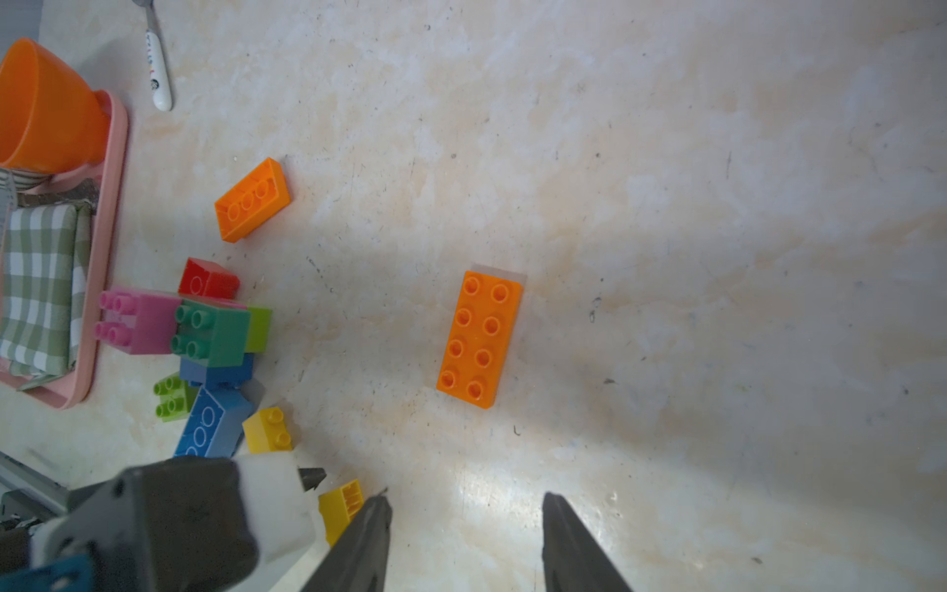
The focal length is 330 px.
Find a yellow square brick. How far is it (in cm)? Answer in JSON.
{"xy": [264, 428], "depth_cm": 21.7}
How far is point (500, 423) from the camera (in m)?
0.175
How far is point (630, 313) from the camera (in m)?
0.156
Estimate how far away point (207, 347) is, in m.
0.185
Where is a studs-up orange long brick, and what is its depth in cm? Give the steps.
Position in the image: (488, 303)
Opposite edges: (450, 332), (507, 347)
Size in pixels = sqrt((507 - 450)**2 + (347 - 332)**2) = 59 px
Real size ~ 3.2 cm
Depth = focal length * real size / size in pixels = 330 * 3.2 / 59 = 17.9 cm
